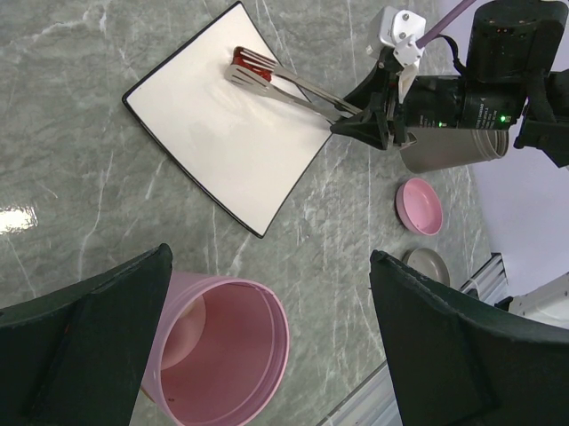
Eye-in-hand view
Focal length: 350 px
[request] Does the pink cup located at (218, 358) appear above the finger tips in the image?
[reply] no
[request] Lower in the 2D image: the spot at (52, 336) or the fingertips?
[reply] the spot at (52, 336)
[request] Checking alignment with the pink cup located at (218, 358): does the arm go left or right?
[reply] left
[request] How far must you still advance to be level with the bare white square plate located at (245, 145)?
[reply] 0.261 m
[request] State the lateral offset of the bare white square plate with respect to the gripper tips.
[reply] 0.044 m to the left
